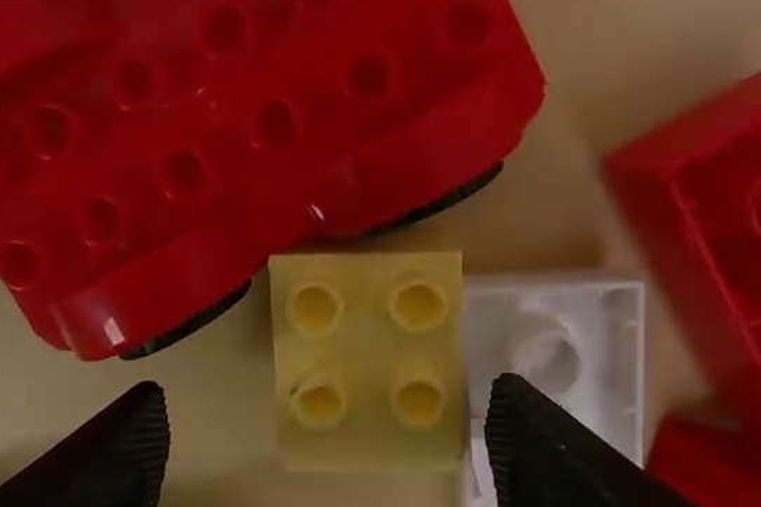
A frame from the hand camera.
1. Is it wrong to say that the white block seen at (567, 331) sits right of the pale yellow block seen at (367, 359) from the camera's point of view?
A: yes
B: no
B: no
2. If the white block seen at (567, 331) is dragged toward the pale yellow block seen at (367, 359), which side of the white block seen at (567, 331) leads, right or left?
A: left
B: right
A: left
